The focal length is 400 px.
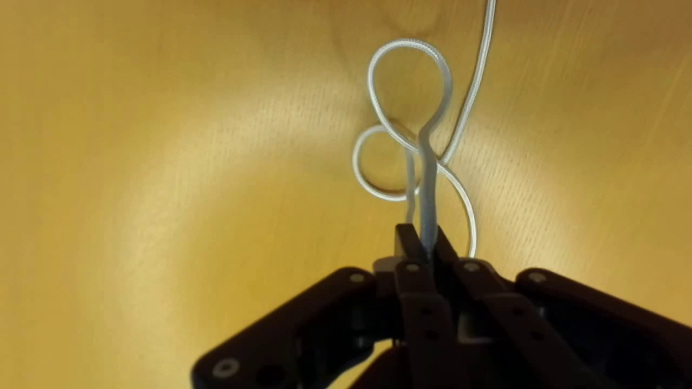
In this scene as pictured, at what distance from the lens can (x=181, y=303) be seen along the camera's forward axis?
46.4 centimetres

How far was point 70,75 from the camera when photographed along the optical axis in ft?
1.28

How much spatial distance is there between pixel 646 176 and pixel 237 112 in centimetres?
38.2

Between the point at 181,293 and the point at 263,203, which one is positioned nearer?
the point at 263,203

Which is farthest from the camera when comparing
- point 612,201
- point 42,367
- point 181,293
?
point 42,367

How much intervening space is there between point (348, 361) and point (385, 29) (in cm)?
29.8

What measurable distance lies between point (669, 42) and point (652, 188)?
125mm

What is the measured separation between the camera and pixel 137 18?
0.36m

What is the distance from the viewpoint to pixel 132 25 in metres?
0.37

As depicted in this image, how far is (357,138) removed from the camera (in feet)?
1.24

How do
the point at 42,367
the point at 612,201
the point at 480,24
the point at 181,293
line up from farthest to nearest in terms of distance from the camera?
the point at 42,367, the point at 181,293, the point at 612,201, the point at 480,24

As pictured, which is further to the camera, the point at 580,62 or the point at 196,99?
the point at 196,99

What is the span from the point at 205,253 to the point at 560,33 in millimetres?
405

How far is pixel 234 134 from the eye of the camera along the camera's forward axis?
0.39 meters

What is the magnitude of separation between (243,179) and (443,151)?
20.1cm

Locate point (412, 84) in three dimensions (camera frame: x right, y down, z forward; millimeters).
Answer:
(58, -101, 356)

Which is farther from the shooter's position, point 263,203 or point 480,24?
point 263,203

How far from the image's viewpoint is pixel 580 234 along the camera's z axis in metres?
0.38

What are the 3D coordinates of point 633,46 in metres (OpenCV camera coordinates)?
(0.235, -0.124, 0.327)

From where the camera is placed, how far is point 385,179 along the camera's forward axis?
1.274ft

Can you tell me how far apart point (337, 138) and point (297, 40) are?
0.09 m

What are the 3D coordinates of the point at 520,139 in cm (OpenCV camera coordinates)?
(15.7, -5.2, 36.2)

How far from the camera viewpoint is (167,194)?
1.379 feet
